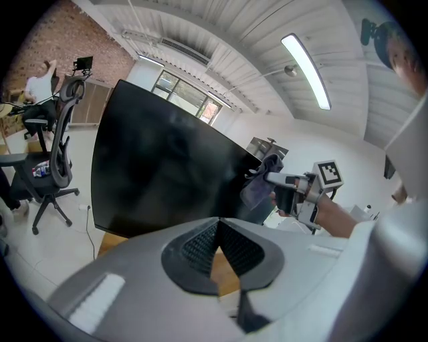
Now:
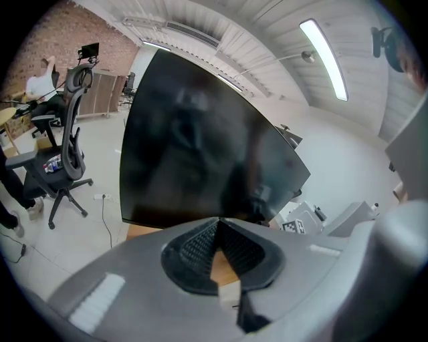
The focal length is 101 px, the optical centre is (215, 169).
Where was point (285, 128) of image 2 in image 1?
[272, 141]
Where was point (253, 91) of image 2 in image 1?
[241, 107]
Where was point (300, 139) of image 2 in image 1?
[286, 150]
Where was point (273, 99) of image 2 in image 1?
[260, 114]
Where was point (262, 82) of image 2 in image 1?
[249, 98]
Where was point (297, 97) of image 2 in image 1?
[282, 111]
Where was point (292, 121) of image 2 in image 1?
[278, 134]
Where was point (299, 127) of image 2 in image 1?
[285, 140]
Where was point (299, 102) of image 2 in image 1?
[284, 116]
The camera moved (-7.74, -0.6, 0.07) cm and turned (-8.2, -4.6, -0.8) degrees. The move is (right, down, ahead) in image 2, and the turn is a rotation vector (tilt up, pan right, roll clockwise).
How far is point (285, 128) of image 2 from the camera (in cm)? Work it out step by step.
Same point in image 1: (272, 141)
Lens distortion: too large to triangulate
Depth by eye ≈ 191.6 cm
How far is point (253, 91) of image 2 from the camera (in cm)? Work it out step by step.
Same point in image 1: (241, 107)
Lens distortion: too large to triangulate
Depth by eye ≈ 365.8 cm
